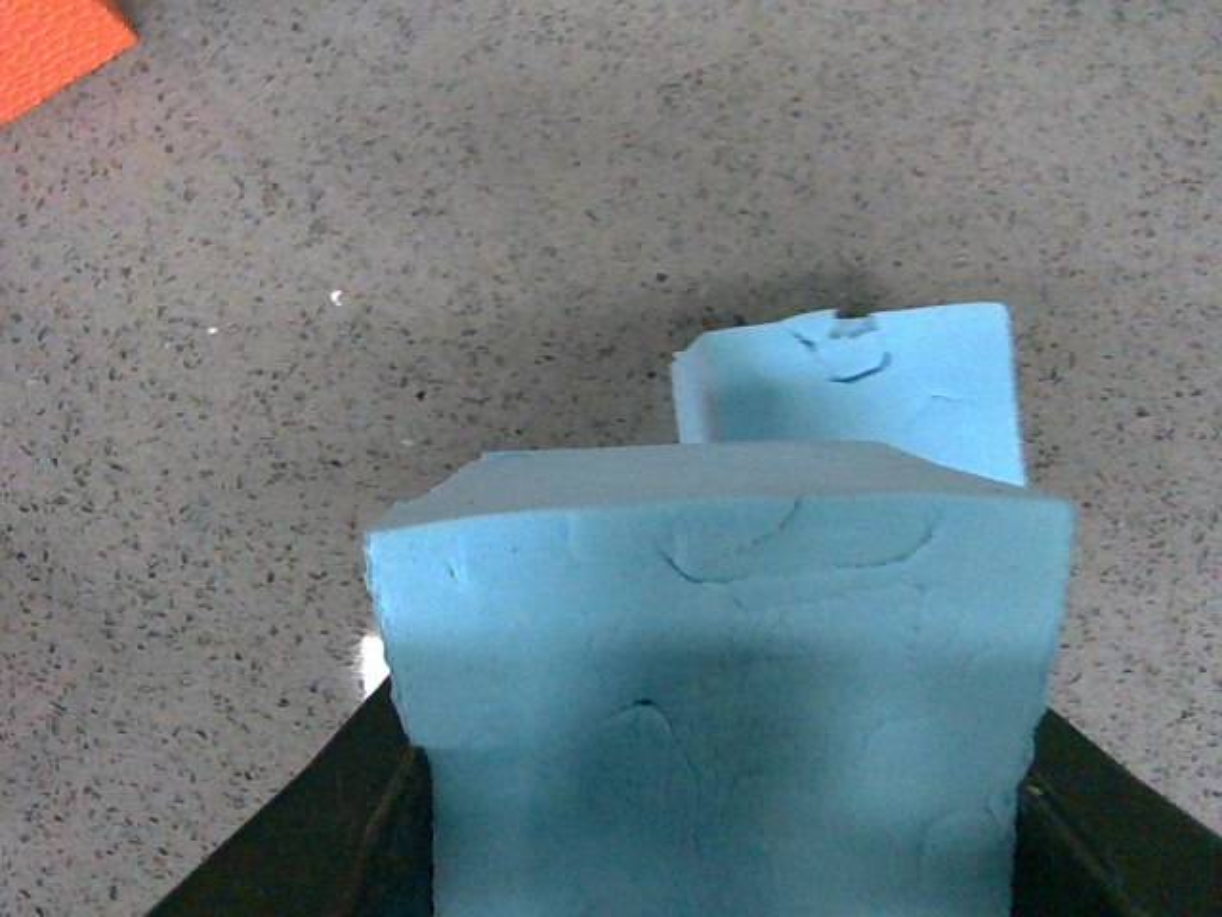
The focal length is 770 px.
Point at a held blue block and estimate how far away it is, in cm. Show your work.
Pixel: (728, 669)
Edge pixels: (394, 679), (1045, 679)
Span in the image = 1045 − 394 = 651 px
True span ≈ 5.9 cm
Distance = focal length × true span / span in the image = 770 × 5.9 / 651 = 7.0 cm
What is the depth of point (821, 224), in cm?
21.0
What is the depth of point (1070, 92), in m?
0.21
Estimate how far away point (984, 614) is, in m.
0.07
